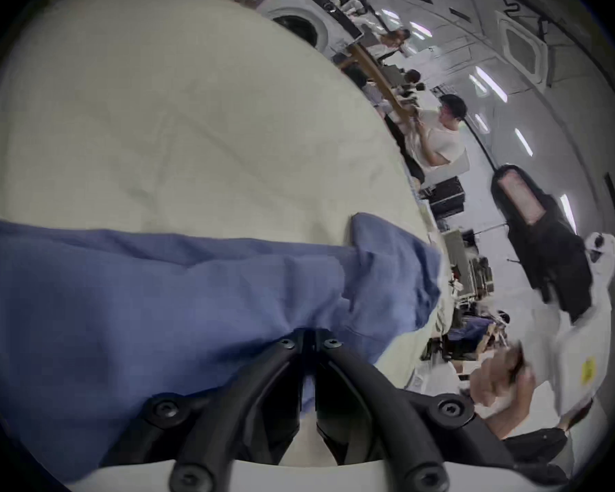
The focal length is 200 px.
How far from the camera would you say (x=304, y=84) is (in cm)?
22.9

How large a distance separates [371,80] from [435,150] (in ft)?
3.79

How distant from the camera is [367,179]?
277mm

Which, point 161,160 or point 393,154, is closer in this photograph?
point 161,160

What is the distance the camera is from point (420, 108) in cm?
116.3

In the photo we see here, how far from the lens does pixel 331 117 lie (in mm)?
254

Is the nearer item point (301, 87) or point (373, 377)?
point (373, 377)

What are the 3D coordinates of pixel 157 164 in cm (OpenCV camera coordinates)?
(-7.7, -4.2, 7.5)

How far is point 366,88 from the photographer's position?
1.71 metres

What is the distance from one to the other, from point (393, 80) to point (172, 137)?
216.7 centimetres

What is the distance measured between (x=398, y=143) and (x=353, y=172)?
147.2 centimetres

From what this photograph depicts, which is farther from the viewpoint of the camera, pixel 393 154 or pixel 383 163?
pixel 393 154

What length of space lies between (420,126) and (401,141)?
230 millimetres

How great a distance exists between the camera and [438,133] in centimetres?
112.8

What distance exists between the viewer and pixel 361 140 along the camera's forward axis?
327mm

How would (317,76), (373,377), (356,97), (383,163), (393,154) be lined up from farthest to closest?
(393,154), (356,97), (383,163), (317,76), (373,377)

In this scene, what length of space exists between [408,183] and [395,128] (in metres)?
1.08

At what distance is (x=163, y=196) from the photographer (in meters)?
0.07

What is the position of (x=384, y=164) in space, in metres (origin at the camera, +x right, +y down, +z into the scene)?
(0.173, -0.181, 0.391)

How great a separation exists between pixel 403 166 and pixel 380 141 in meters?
0.25

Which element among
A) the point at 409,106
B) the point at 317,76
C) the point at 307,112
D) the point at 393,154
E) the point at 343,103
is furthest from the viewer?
the point at 409,106

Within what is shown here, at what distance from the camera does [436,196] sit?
17.032 feet

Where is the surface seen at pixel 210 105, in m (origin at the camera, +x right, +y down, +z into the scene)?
(-0.069, -0.101, 0.106)
